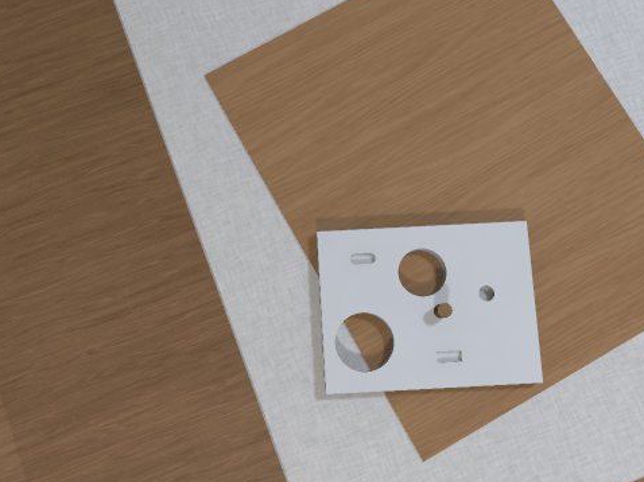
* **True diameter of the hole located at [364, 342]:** 2in
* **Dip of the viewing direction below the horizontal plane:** 81 deg
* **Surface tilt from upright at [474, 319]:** 90 deg
